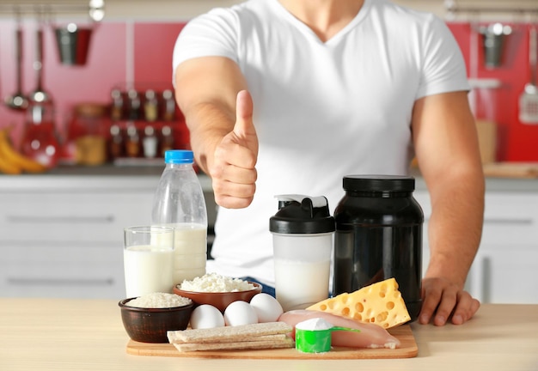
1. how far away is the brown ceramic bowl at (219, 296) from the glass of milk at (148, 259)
13 cm.
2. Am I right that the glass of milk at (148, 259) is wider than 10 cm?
No.
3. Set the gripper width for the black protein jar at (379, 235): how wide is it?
14 cm.
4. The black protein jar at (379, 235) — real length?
23 cm.
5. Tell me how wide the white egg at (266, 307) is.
4 cm.
